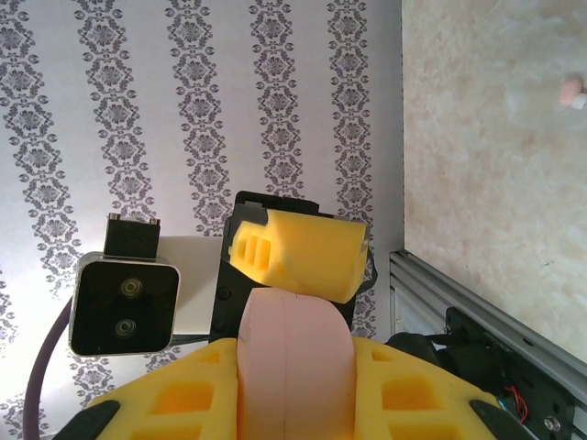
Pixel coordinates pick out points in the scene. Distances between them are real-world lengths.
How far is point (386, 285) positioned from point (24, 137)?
707mm

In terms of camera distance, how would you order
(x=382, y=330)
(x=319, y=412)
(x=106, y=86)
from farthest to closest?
(x=382, y=330) → (x=106, y=86) → (x=319, y=412)

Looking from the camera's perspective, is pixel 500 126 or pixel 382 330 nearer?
pixel 500 126

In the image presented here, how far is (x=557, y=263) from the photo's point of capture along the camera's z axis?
338 mm

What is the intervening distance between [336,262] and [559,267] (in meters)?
0.329

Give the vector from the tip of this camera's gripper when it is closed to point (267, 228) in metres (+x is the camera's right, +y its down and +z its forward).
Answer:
(-0.010, -0.034, 0.030)

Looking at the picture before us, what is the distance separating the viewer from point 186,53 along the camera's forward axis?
595mm

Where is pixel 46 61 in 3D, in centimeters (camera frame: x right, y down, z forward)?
(-39.0, -25.6, 56.3)

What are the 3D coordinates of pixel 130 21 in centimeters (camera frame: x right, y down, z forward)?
(-26.0, -32.3, 57.0)

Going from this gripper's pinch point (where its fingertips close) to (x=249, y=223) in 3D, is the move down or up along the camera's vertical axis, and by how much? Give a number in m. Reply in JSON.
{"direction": "up", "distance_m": 0.036}

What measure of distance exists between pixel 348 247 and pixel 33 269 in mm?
706

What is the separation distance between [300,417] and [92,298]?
0.111 m

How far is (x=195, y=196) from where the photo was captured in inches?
25.57

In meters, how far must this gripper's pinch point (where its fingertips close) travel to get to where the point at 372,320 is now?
0.710

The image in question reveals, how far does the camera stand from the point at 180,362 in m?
0.078

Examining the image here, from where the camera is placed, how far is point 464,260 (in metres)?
0.483

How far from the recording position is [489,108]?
403mm

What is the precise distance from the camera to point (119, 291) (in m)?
0.152

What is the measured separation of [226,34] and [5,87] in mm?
356

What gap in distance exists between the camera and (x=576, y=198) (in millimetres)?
310

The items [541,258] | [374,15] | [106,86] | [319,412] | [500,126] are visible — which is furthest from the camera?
[374,15]

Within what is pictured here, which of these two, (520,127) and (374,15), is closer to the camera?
(520,127)

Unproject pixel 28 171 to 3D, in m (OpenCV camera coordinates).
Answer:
(-0.440, -0.087, 0.593)

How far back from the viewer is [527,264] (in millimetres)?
373

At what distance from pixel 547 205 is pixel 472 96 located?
163 mm

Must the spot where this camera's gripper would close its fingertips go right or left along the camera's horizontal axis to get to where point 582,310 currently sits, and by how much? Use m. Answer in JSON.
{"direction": "right", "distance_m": 0.256}

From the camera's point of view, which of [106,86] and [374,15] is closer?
[106,86]
